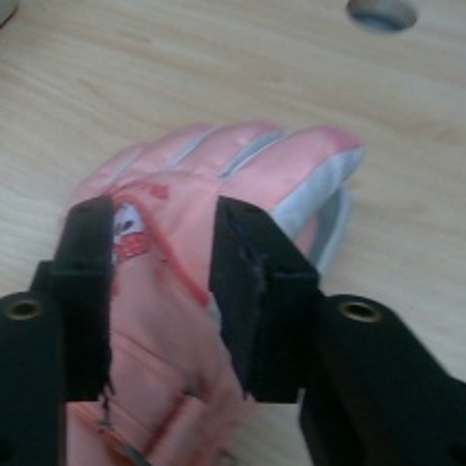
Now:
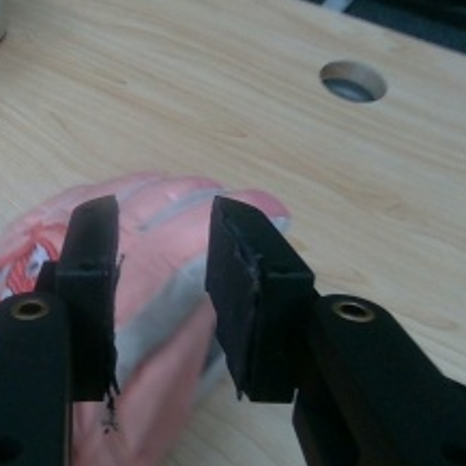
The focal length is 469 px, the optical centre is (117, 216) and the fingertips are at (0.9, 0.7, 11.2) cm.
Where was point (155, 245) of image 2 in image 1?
[241, 190]
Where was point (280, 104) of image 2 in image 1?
[310, 44]
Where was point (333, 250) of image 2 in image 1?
[389, 183]
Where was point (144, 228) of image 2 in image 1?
[225, 175]
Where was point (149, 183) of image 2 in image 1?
[212, 132]
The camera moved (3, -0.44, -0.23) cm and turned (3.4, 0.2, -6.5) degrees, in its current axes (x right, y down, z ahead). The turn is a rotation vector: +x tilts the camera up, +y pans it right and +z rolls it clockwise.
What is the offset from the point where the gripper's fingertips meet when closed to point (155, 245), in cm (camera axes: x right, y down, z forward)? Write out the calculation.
In image 1: (241, 190)
Lens distortion: small
Without the rotation = (241, 190) rotated by (-3.4, -0.2, 6.5) degrees = (240, 232)
Shift in x = 240 - 155 = 85 px
Pixels from centre = 240 - 117 = 123 px
Depth = (focal length * move right - pixels from centre * move ahead) / shift = (469 * 3 - 123 * (-0.23)) / 85 = (1407 - (-28.29)) / 85 = 1435.29 / 85 = 16.9 cm
Right of the camera = (x - centre x) * depth / focal length = (155 - 117) * 16.9 / 469 = 1.4 cm
Down from the camera = (y - centre y) * depth / focal length = (245 - 216) * 16.9 / 469 = 1.0 cm
From the fingertips = (right, down, depth) - fingertips = (1.4, 1.0, 16.9) - (0.9, 0.7, 11.2) = (0.5, 0.3, 5.7) cm
Is that point where the fingertips would close? no
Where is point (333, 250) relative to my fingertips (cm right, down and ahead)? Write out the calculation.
In image 1: (389, 183)
Lens distortion: small
Without the rotation = (389, 183) rotated by (-3.4, -0.2, 6.5) degrees = (387, 242)
Shift in x = 387 - 333 = 54 px
Pixels from centre = 387 - 117 = 270 px
Depth = (focal length * move right - pixels from centre * move ahead) / shift = (469 * 3 - 270 * (-0.23)) / 54 = (1407 - (-62.1)) / 54 = 1469.1 / 54 = 27.2 cm
Right of the camera ~ 12.7 cm
Down from the camera ~ 2.0 cm
From the fingertips = (right, down, depth) - fingertips = (12.7, 2.0, 27.2) - (0.9, 0.7, 11.2) = (11.8, 1.3, 16.0) cm
Is that point where the fingertips would close? no
